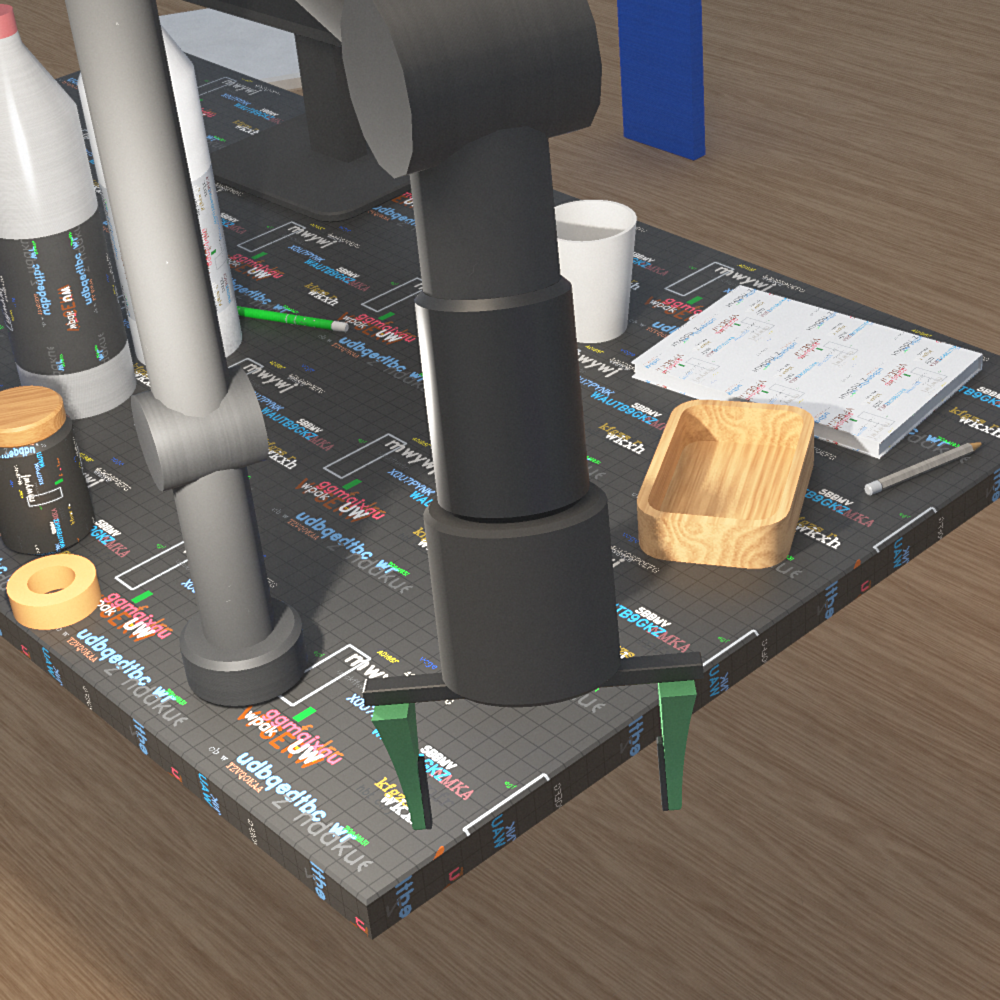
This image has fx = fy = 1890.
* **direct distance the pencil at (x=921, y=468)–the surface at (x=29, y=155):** 67 cm
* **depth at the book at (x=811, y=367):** 142 cm
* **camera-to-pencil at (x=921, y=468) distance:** 130 cm
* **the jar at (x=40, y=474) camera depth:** 128 cm
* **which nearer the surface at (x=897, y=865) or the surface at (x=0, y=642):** The surface at (x=897, y=865)
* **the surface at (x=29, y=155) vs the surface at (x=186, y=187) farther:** The surface at (x=29, y=155)
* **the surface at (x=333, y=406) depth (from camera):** 145 cm
